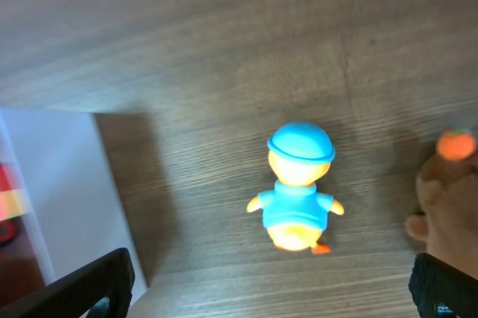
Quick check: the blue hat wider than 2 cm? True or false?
true
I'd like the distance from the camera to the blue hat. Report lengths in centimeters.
21.6 cm
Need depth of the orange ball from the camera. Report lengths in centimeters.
19.9 cm
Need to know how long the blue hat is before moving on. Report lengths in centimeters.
4.9 cm
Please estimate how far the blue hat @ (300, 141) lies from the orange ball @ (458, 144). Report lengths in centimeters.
11.0 cm
